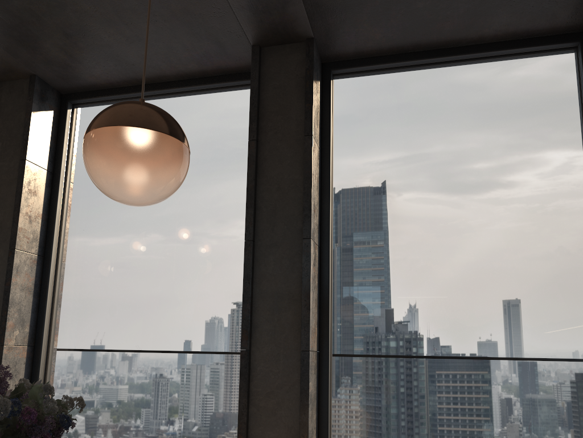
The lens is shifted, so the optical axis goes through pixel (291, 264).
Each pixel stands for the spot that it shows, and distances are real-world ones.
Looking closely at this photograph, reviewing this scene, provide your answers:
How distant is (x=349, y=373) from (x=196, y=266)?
1.16 meters

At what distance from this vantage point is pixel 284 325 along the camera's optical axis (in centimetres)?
271

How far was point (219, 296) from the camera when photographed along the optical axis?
10.2 feet

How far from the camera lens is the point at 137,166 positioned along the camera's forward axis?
1.07 metres

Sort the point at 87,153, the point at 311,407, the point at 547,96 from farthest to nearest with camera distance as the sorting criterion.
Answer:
1. the point at 547,96
2. the point at 311,407
3. the point at 87,153

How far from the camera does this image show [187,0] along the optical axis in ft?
8.69

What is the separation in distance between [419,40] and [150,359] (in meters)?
2.52

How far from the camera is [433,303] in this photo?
2801 mm

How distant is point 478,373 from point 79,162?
9.64ft

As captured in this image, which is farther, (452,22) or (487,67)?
(487,67)

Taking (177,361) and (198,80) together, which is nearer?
(177,361)

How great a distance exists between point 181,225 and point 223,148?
573mm

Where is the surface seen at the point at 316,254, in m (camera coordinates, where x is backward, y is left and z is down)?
(-2.87, -0.14, -0.06)

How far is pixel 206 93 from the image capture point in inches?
134

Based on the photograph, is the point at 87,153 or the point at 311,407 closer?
the point at 87,153

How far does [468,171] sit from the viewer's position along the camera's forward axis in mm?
2882

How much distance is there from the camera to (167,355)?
3128 mm

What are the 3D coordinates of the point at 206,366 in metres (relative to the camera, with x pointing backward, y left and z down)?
(-3.05, 0.51, 0.61)

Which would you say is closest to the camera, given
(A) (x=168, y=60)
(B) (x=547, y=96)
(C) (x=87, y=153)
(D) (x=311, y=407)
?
(C) (x=87, y=153)

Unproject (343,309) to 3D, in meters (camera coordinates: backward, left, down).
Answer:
(-2.91, -0.30, 0.26)

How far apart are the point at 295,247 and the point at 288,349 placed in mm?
555

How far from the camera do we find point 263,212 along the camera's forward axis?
9.35 ft

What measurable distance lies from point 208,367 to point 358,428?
96cm
